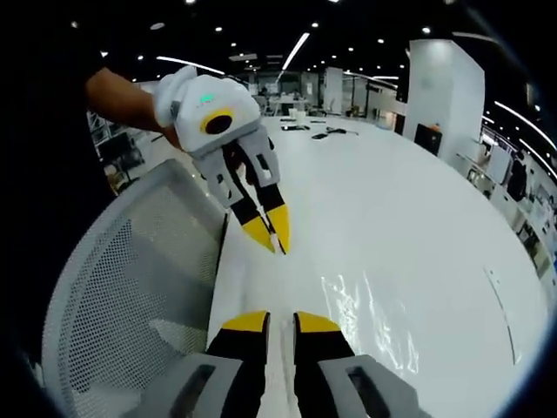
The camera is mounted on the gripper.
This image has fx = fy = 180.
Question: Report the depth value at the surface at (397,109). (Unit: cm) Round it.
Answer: The surface at (397,109) sits about 391 centimetres away.

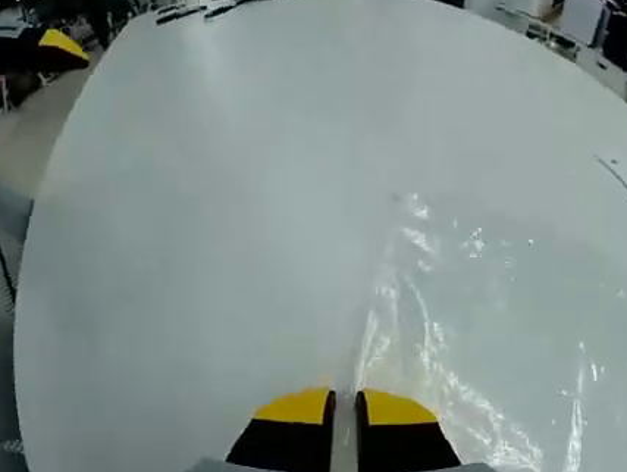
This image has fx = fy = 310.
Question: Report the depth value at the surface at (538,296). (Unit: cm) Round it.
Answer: The surface at (538,296) sits about 15 centimetres away.

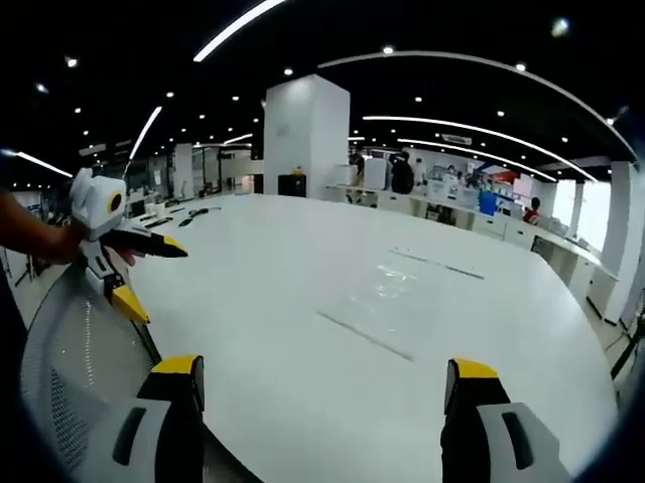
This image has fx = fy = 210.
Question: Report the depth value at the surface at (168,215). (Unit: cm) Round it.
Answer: The surface at (168,215) sits about 99 centimetres away.

